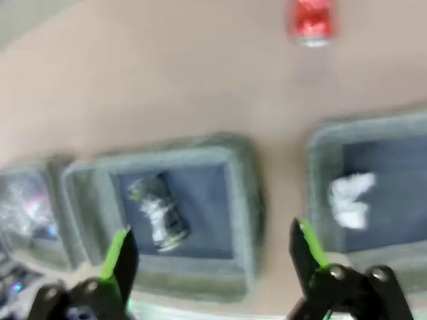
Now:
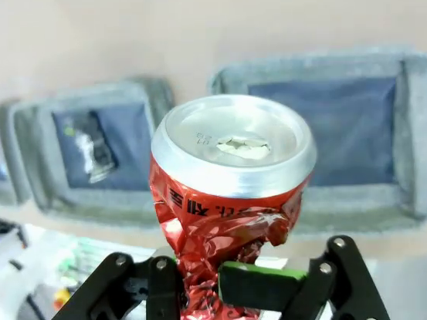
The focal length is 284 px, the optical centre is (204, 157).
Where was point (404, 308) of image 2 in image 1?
out of view
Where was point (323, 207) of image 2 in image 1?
[410, 264]
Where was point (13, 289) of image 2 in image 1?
out of view
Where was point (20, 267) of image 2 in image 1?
out of view
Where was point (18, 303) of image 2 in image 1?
out of view
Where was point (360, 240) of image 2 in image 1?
out of view
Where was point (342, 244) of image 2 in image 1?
on the gripper
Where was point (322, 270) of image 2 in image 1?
on the gripper
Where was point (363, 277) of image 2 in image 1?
on the gripper
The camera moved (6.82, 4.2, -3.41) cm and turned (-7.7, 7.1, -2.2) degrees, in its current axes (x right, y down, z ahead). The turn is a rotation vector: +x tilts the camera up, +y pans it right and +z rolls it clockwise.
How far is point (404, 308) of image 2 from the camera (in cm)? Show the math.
In image 1: out of view, so can't triangulate
Depth: about 132.0 cm
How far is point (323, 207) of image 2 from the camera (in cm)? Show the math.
In image 1: (410, 264)
Lens distortion: too large to triangulate
Depth: about 38.1 cm
